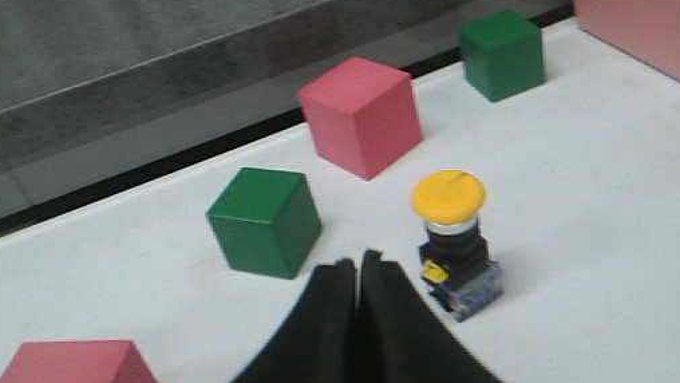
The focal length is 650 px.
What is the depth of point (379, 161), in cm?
47.9
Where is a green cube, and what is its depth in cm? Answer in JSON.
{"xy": [264, 217], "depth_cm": 39.3}
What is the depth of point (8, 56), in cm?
57.0
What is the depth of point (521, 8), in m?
0.585
